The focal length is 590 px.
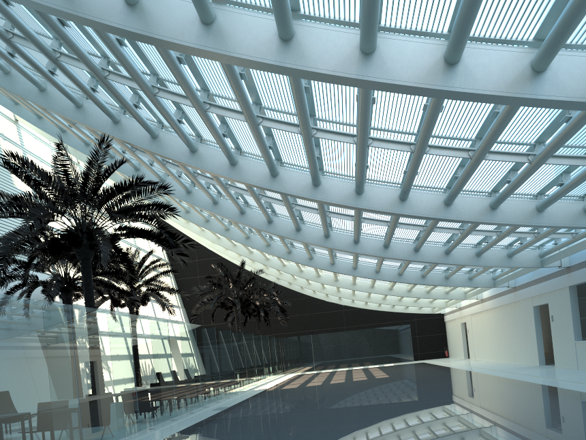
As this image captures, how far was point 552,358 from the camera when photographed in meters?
26.3

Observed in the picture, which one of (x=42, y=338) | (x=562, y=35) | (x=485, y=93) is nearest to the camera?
(x=562, y=35)

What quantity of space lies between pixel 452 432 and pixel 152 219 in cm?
839

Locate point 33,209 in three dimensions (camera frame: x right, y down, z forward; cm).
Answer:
(-576, -22, 1353)

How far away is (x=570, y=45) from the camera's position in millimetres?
7198

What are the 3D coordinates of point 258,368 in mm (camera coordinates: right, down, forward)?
(-1801, 7631, 30138)

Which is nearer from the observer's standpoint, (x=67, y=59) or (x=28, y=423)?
(x=28, y=423)

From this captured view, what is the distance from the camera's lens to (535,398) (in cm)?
1186

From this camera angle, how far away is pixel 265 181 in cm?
1357

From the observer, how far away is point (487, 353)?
3007 cm

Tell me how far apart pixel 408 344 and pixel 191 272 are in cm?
1697

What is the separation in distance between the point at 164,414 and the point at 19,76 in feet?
28.2

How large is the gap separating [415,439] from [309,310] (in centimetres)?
3559

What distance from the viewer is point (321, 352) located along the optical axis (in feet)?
136

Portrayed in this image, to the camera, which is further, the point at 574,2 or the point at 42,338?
the point at 42,338

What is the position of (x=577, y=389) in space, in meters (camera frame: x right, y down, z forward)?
(6.27, 3.67, 12.58)

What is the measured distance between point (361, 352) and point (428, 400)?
28171 mm

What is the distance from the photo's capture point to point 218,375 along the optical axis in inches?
824

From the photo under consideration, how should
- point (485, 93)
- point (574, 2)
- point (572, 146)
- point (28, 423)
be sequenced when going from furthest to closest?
point (572, 146) > point (28, 423) > point (485, 93) > point (574, 2)

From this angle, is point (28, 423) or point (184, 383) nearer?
point (28, 423)

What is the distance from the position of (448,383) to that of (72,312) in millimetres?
12393

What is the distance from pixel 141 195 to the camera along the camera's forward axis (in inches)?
564

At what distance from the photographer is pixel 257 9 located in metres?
7.73
